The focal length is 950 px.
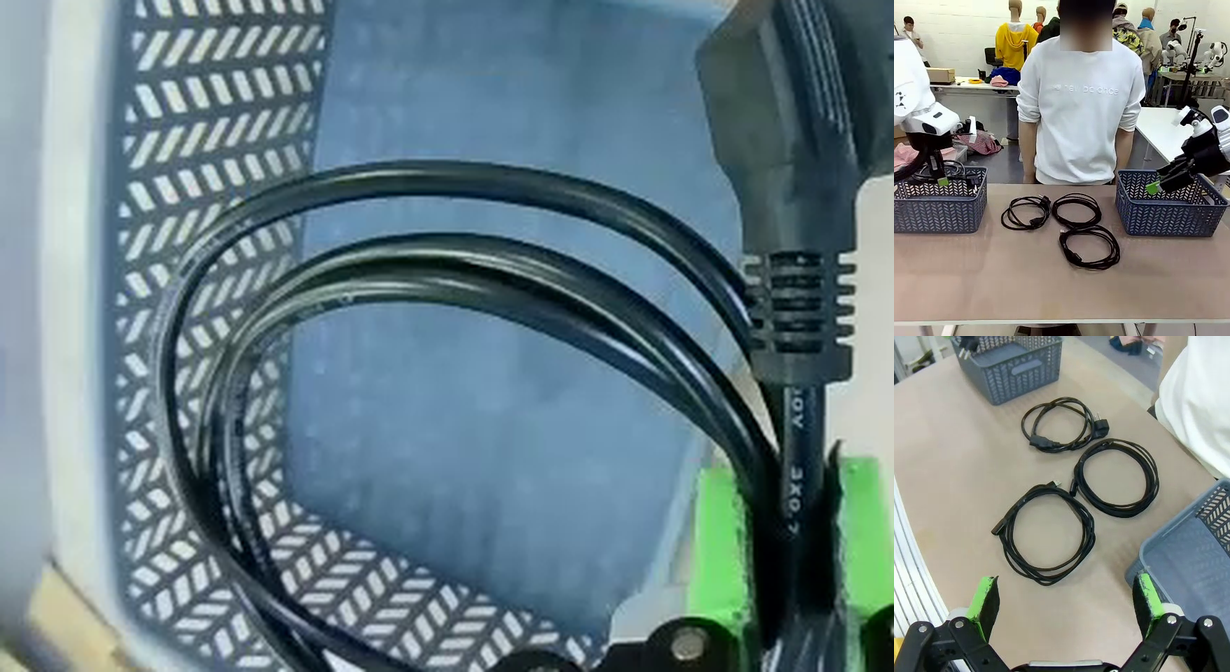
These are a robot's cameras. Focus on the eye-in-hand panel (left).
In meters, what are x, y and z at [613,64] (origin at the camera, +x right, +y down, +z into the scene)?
(0.060, -0.101, 0.338)

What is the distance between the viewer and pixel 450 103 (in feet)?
1.231

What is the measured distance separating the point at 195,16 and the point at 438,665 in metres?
0.284

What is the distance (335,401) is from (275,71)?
0.527ft

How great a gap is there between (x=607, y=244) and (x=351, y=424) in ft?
0.528

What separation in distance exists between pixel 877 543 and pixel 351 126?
0.326 metres

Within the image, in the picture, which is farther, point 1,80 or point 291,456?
point 1,80

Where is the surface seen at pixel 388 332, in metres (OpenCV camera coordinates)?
(-0.027, -0.001, 0.425)

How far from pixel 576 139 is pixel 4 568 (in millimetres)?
2785

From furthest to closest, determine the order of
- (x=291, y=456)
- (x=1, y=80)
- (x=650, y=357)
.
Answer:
(x=1, y=80) → (x=291, y=456) → (x=650, y=357)

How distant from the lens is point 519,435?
41.2 cm

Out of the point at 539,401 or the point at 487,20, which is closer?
the point at 487,20

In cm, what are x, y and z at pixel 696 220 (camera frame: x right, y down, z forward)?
(9.3, -4.3, 34.3)

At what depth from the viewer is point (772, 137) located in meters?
0.118

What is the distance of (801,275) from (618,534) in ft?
0.979

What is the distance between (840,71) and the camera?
0.114m

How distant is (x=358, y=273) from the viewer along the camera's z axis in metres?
0.160

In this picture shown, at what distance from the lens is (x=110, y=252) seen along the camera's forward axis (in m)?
0.330

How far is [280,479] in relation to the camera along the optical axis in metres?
0.485

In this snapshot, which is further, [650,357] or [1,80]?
[1,80]

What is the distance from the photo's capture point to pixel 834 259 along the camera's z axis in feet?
0.397

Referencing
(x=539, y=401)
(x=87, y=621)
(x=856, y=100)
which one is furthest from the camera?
(x=87, y=621)

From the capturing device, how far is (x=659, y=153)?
0.341 meters
